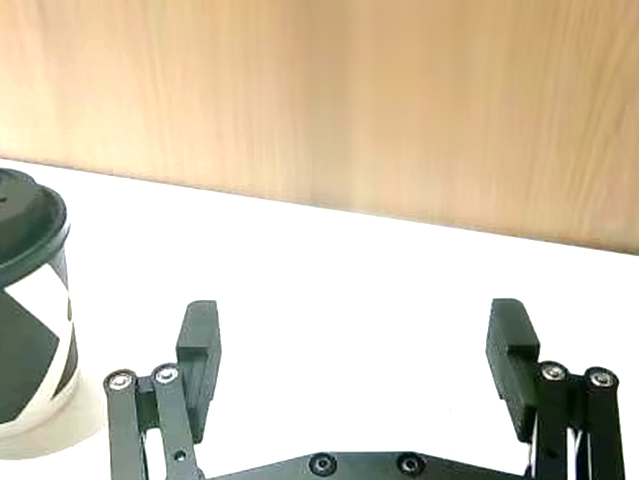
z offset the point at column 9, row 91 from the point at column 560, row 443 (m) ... 0.37
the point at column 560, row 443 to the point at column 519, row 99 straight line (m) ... 0.29
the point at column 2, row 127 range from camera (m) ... 0.54
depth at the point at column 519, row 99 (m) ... 0.39
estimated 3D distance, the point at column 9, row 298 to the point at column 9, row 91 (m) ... 0.32
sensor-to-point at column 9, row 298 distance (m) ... 0.26
